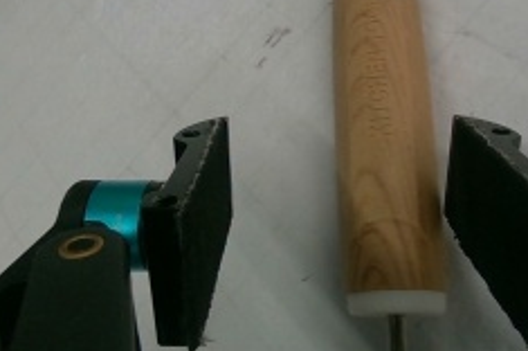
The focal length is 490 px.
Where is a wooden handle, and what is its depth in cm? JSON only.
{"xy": [380, 104], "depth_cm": 11.4}
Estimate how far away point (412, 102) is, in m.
0.114
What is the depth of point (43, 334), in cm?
5.2
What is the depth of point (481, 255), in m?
0.084
